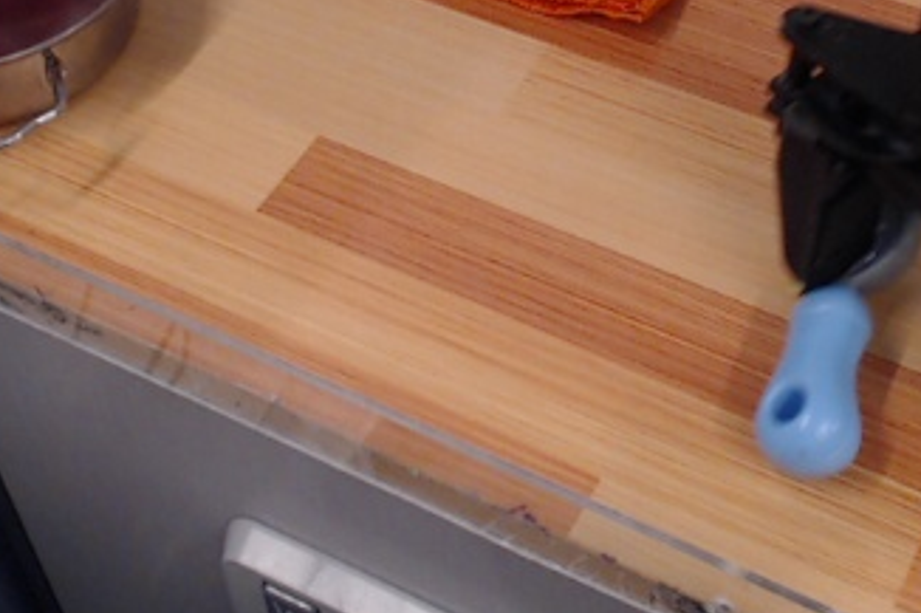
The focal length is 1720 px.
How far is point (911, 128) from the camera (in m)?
0.361
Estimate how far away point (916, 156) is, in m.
0.379
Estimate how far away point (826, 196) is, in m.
0.389
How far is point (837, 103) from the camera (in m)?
0.384
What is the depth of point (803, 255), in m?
0.407
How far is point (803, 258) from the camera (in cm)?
40.8
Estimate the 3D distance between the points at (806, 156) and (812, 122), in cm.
0.9
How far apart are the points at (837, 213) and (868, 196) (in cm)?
1.3
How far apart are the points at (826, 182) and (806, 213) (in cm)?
1.4
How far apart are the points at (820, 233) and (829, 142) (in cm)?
2.7
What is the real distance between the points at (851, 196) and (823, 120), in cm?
2.7
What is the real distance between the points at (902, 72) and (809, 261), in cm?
5.8
